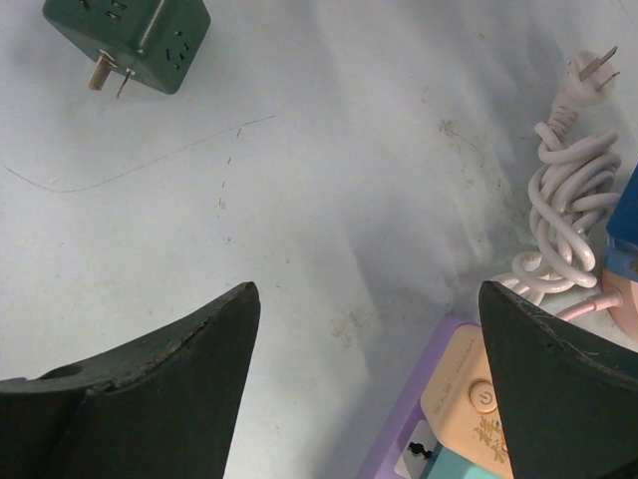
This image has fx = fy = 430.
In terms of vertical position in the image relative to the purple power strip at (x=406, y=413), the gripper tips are further up.
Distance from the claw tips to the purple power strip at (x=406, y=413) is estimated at 0.140 m.
